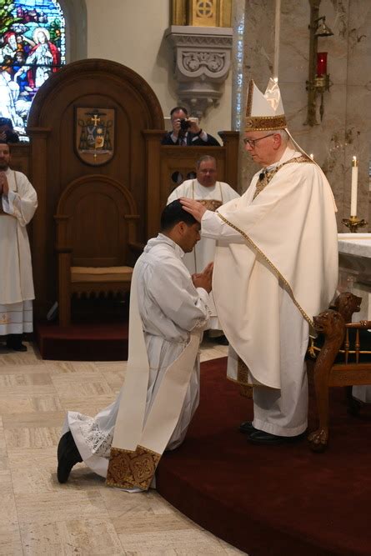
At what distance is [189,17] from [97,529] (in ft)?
28.1

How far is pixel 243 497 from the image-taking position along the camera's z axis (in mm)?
3533

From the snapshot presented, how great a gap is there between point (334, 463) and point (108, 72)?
511 cm

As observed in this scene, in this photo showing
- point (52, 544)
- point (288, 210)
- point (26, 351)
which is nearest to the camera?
point (52, 544)

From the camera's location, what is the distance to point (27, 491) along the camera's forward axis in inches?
159

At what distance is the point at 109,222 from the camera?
8.08 metres

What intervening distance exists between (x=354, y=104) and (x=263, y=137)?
12.6ft

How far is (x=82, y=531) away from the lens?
11.7 ft

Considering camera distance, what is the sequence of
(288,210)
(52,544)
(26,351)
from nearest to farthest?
(52,544)
(288,210)
(26,351)

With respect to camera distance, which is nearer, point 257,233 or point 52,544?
point 52,544

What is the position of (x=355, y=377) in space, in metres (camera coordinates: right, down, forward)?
(0.81, 0.47, 4.14)

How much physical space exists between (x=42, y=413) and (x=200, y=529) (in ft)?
6.60

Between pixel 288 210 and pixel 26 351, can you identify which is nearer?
pixel 288 210

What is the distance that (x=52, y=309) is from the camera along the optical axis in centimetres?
795

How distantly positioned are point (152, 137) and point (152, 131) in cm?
7

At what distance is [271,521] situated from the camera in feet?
10.8

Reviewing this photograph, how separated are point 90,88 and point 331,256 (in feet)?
14.6

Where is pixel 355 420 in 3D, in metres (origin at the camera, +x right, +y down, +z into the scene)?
(0.92, 0.77, 4.72)

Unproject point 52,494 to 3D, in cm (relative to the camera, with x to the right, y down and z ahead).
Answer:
(-61, 99, 398)

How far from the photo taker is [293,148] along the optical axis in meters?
4.38

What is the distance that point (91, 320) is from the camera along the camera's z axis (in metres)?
7.94

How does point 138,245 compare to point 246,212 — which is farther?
point 138,245

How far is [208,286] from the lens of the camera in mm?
4203
